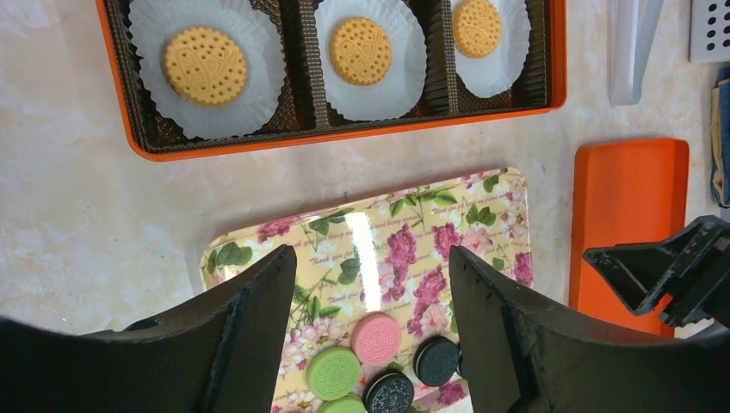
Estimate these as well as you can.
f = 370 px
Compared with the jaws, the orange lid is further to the right in the image.
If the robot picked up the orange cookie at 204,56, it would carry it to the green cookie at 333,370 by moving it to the right in the frame.
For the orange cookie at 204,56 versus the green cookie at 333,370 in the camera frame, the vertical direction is up.
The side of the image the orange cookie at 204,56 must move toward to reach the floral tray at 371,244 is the right.
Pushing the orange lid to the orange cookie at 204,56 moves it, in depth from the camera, closer
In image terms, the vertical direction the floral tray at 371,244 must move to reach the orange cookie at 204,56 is up.
